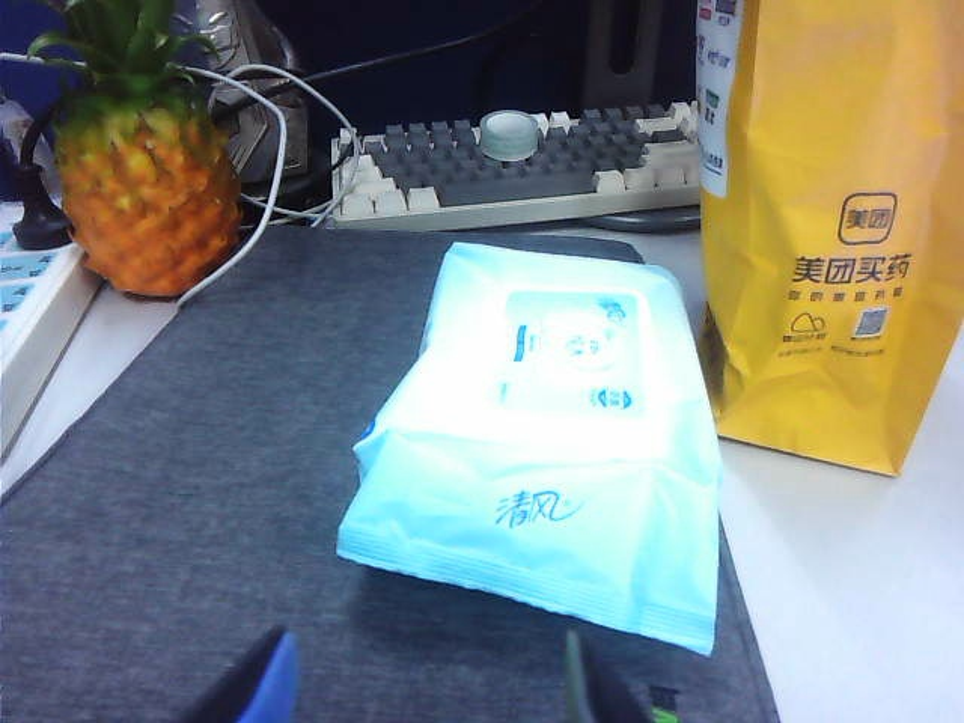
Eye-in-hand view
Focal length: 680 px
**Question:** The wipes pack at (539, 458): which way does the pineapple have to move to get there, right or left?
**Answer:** right

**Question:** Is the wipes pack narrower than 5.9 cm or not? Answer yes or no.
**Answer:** no

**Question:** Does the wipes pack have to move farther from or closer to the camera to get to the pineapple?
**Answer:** farther

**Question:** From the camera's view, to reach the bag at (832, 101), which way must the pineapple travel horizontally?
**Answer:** right

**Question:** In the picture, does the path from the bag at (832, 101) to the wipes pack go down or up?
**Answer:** down

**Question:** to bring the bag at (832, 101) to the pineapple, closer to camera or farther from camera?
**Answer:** farther

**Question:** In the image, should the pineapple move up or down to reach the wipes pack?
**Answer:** down

